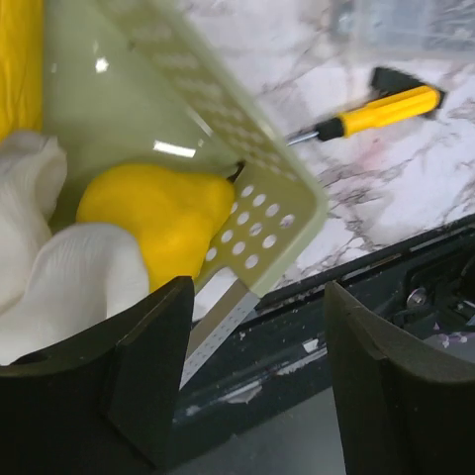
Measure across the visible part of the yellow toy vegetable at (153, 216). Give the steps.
True size ≈ 6.6 cm
Opposite edges: (90, 184), (208, 245)
Size in pixels = sqrt((208 - 90)^2 + (245 - 184)^2) = 133 px
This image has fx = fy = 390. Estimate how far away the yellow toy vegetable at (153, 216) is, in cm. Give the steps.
Distance = focal length * true size / size in pixels = 390 * 6.6 / 133 = 19.4 cm
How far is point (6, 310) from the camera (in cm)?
14.4
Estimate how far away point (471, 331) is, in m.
0.492
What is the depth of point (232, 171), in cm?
25.9
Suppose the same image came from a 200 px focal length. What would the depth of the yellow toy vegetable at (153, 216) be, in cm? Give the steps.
Distance = focal length * true size / size in pixels = 200 * 6.6 / 133 = 9.9 cm
